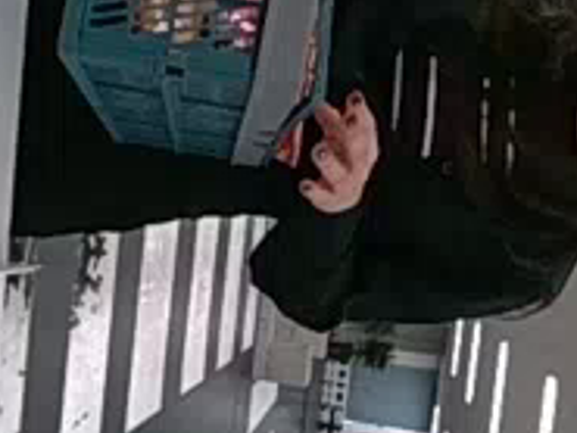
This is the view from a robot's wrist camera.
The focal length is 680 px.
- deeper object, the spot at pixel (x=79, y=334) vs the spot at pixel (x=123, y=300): The spot at pixel (x=123, y=300)
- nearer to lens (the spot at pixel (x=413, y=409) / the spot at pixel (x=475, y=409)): The spot at pixel (x=475, y=409)
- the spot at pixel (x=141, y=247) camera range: 322 centimetres
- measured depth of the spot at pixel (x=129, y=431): 330 centimetres
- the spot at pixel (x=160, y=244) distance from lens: 350 centimetres
